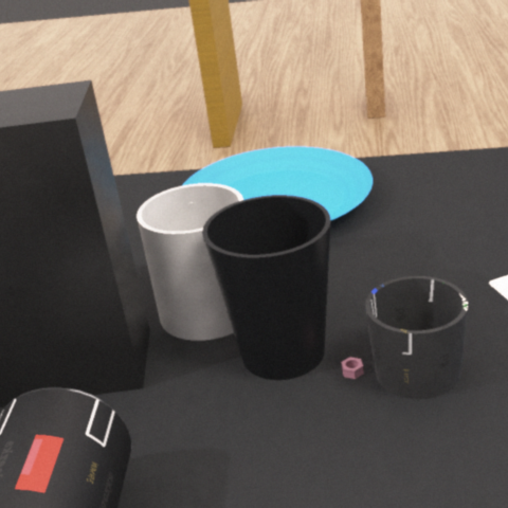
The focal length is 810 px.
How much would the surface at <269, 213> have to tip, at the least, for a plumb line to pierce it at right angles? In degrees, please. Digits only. 83
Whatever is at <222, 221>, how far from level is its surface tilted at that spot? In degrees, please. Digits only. 83
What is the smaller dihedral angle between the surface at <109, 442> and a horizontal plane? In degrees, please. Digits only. 65
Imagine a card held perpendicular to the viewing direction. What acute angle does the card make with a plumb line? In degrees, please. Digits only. 30
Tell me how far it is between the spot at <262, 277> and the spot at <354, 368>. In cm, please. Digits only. 9.4
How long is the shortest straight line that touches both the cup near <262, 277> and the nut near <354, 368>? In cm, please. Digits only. 1.6
